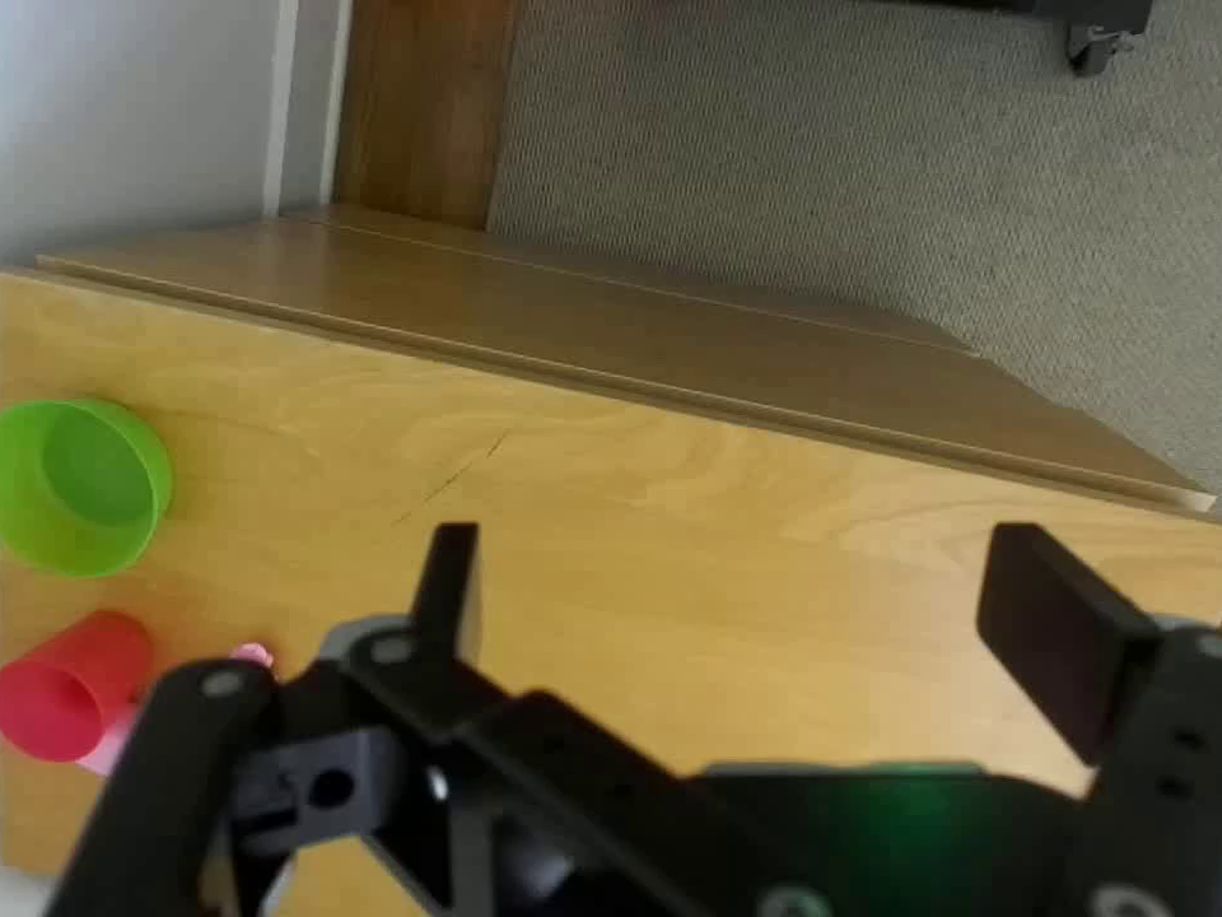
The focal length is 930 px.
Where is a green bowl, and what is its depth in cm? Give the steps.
Pixel: (73, 487)
Endpoints: (71, 400), (71, 576)
Apparent size = 576 - 400 = 176 px
Actual size: about 11.6 cm
Distance from the camera = focal length * actual size / apparent size = 930 * 11.6 / 176 = 61.3 cm
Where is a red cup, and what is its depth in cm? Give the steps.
Pixel: (73, 684)
Endpoints: (46, 639), (105, 735)
Apparent size = sqrt((105 - 46)^2 + (735 - 639)^2) = 113 px
Actual size: about 7.5 cm
Distance from the camera = focal length * actual size / apparent size = 930 * 7.5 / 113 = 61.7 cm
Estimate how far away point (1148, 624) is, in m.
0.124
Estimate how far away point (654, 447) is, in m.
0.584
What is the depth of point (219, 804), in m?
0.089
